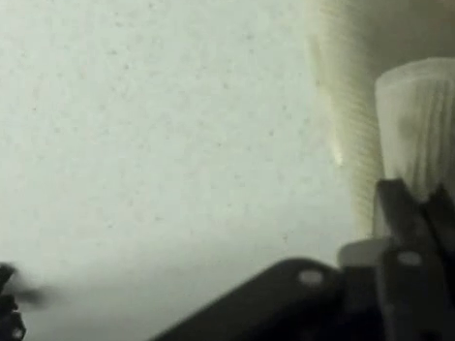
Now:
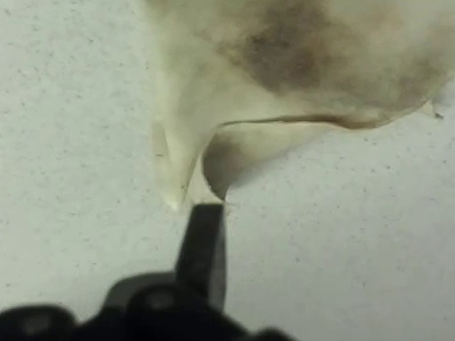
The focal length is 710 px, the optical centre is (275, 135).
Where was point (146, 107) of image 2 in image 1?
[298, 11]
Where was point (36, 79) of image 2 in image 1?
out of view
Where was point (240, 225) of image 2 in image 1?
hidden
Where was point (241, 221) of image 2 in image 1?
hidden
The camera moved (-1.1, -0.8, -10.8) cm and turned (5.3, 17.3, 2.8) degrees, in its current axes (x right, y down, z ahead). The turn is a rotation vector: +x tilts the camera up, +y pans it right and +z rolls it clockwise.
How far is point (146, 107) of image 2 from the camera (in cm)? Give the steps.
Match in image 1: (298, 11)
Lens distortion: small
Without the rotation = (298, 11) rotated by (-5.3, -17.3, -2.8) degrees = (75, 79)
Disparity in x = 75 - 146 = -71 px
Pixels from centre = 75 - 275 = -200 px
Depth = (focal length * move right - pixels from centre * move ahead) / disparity = (710 * (-1.1) - (-200) * (-10.8)) / (-71) = (-781 - 2160) / (-71) = -2941 / (-71) = 41.4 cm
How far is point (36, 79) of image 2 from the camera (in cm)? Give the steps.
Match in image 1: out of view, so can't triangulate
Depth: about 39.9 cm
